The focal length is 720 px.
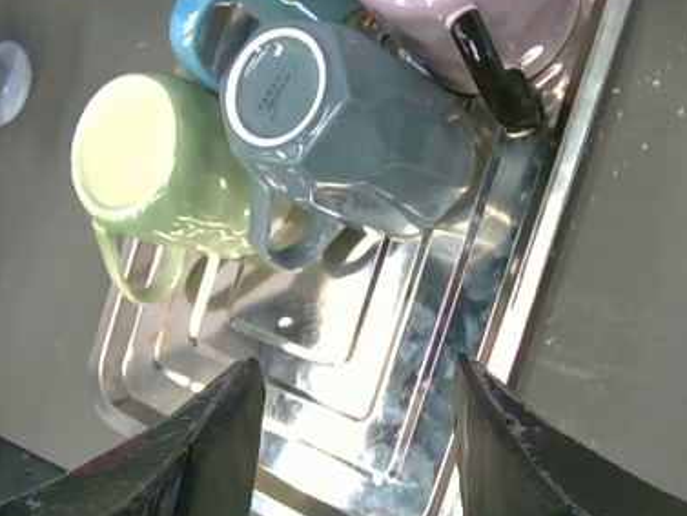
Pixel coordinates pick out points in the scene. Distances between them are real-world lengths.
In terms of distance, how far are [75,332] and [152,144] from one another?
0.20 meters

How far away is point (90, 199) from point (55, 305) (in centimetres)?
16.8

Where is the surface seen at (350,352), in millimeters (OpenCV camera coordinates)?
(4, 50, 375)

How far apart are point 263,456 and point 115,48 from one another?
295 mm

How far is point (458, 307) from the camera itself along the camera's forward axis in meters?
0.35

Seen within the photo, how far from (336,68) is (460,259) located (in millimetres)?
125

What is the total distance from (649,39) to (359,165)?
15.0 centimetres

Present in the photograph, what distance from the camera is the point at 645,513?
0.238 feet

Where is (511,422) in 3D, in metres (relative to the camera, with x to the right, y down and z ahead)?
(0.025, 0.025, 0.106)

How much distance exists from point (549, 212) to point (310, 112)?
126 millimetres

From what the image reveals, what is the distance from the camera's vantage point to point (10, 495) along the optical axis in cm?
49.3

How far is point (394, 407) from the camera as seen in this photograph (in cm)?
35.8

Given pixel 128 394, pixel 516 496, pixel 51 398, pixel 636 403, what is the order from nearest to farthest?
pixel 516 496 → pixel 636 403 → pixel 128 394 → pixel 51 398

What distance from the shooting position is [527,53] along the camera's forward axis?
0.32 m

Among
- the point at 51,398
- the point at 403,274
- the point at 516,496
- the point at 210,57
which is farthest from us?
the point at 51,398

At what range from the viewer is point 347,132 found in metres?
0.27

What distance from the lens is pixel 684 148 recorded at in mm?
305

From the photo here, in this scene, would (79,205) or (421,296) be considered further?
(79,205)

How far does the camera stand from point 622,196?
31.5cm

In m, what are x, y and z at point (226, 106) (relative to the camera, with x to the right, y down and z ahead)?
(-0.046, -0.060, 0.289)

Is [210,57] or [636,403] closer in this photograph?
[636,403]

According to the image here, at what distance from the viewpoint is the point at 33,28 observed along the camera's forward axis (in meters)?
0.55

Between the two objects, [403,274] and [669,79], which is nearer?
[669,79]
